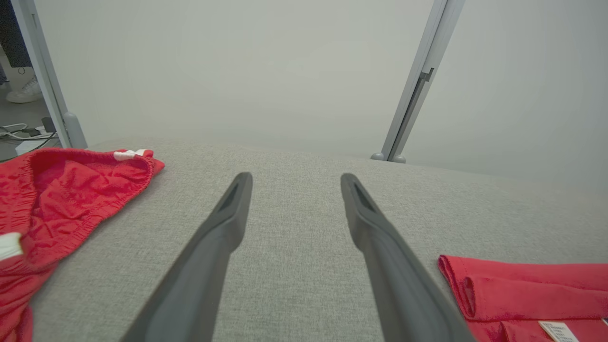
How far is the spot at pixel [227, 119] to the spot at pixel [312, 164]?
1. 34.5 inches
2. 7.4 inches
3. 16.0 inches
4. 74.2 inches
3. 16.0 inches
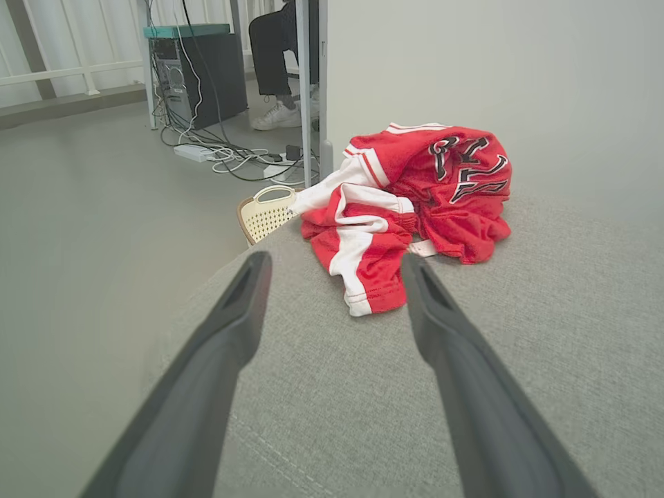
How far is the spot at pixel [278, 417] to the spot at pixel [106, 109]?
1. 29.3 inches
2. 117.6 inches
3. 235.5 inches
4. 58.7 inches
2. 117.6 inches
